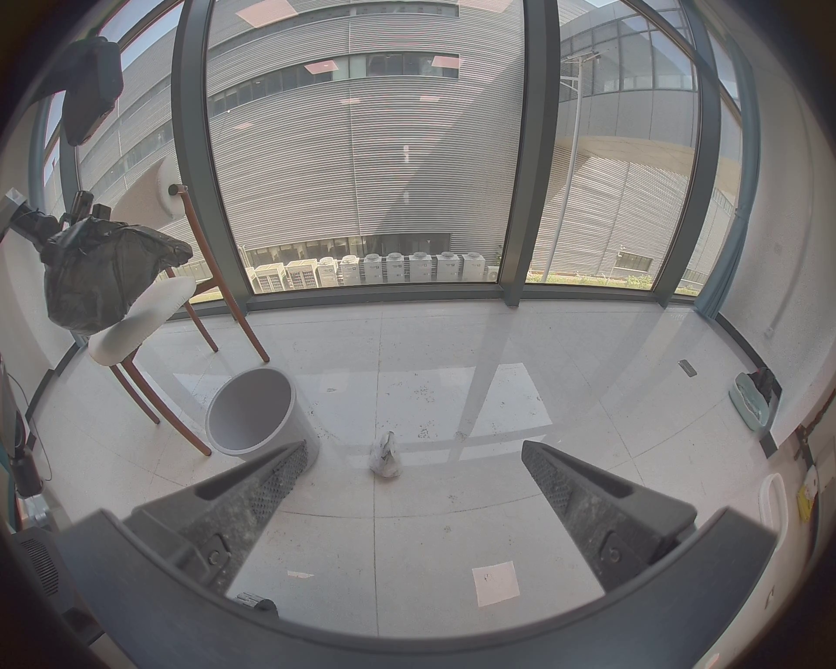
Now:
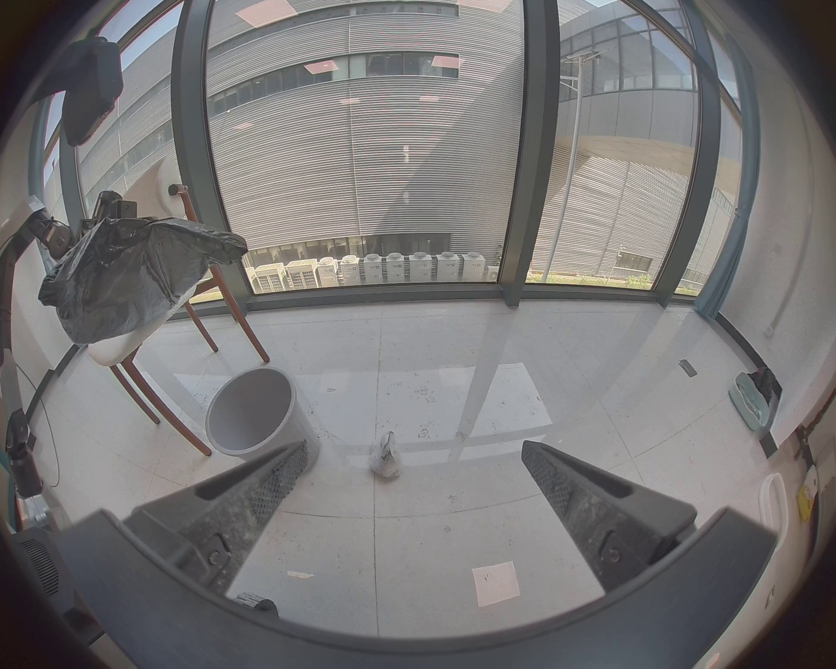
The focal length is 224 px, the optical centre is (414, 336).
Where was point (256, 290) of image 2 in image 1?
[256, 290]
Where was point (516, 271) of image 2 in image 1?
[516, 271]
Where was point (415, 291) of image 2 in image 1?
[414, 291]
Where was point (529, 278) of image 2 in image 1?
[529, 279]
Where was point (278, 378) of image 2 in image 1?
[278, 378]
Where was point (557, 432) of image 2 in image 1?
[557, 432]
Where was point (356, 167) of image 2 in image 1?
[356, 167]
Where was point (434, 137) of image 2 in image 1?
[434, 138]
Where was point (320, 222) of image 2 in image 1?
[320, 222]
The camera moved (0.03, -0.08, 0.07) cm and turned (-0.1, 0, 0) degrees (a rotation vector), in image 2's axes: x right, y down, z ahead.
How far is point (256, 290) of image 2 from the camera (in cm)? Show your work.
Match in image 1: (256, 290)
Lens distortion: too large to triangulate
Estimated depth ≈ 106.0 cm
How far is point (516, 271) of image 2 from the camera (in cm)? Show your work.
Match in image 1: (516, 271)
Lens distortion: too large to triangulate
Estimated depth ≈ 91.2 cm
